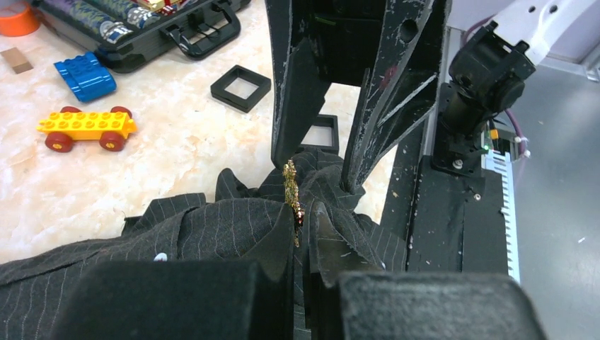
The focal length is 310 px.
<question>From this vantage point, how far off is pixel [319, 42] in mm? Leave out the unit.</question>
<answer>184</answer>
<question>What's the camera depth reading for pixel [31, 197] in mm? Leave out the unit.</question>
<answer>361</answer>
<question>Pixel [342, 49] and pixel [34, 30]: which one is nearer to the camera?</question>
<answer>pixel [342, 49]</answer>
<question>What is the distance between the camera and pixel [502, 194] in mm? Leave out the unit.</question>
<answer>414</answer>
<question>What distance is pixel [430, 125] from the camera at in mm? Leave out the unit.</question>
<answer>486</answer>
<question>Pixel [487, 58] is how far from the camera in mm? Leave out the unit.</question>
<answer>366</answer>
<question>Could you work out the distance between pixel [31, 197] and pixel [430, 125] in mm? Leave out the unit.</question>
<answer>551</answer>
